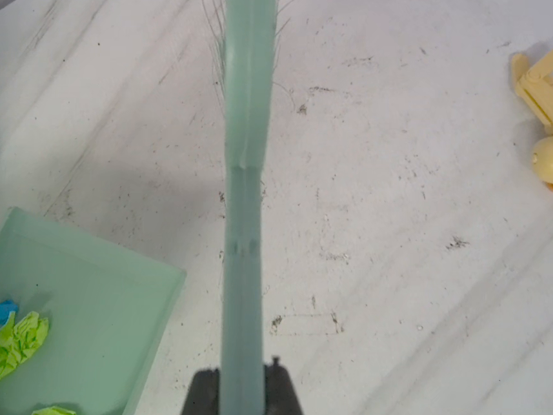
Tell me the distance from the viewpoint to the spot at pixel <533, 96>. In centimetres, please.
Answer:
approx. 29.9 cm
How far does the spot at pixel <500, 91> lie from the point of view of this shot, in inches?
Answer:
approx. 12.6 in
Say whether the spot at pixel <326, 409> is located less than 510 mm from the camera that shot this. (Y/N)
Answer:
Y
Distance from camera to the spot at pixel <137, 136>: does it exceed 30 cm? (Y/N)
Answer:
Y
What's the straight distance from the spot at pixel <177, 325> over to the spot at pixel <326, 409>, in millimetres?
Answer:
approx. 124 mm
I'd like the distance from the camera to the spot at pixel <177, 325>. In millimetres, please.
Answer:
approx. 359 mm
